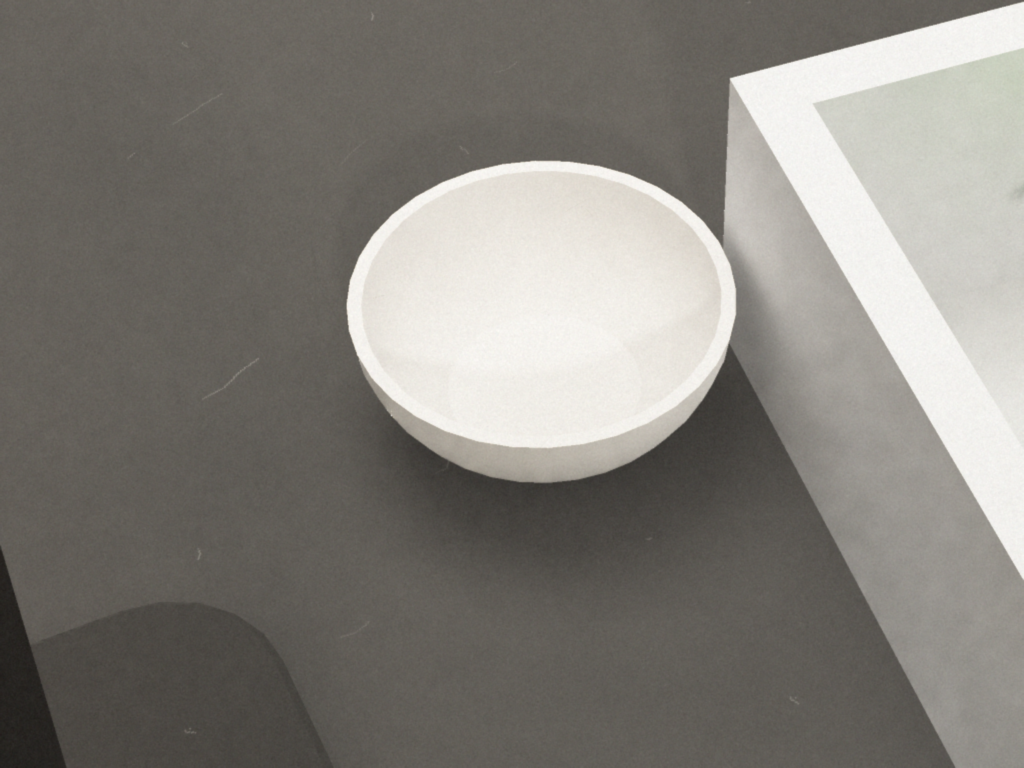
From the bowl located at (542, 318), how far is the surface at (12, 723), in m? A rough figure will do.
A straight line from the bowl located at (542, 318) to the surface at (12, 723) would be 0.29 m long.

distance camera the surface at (306, 468)
(in m) A rough figure will do.
The surface at (306, 468) has a depth from the camera of 0.57 m.

Along the viewing direction, how far away is the bowl located at (542, 318), in m? A rough figure will do.
The bowl located at (542, 318) has a depth from the camera of 0.59 m.

From where the camera sits, does the surface at (627, 628) lie nearer than the surface at (12, 723)? (Y/N)
N.

How far do you reckon the surface at (719, 111) is from the surface at (306, 468), in m? A rough figure will do.
The real-world distance between the surface at (719, 111) and the surface at (306, 468) is approximately 0.14 m.

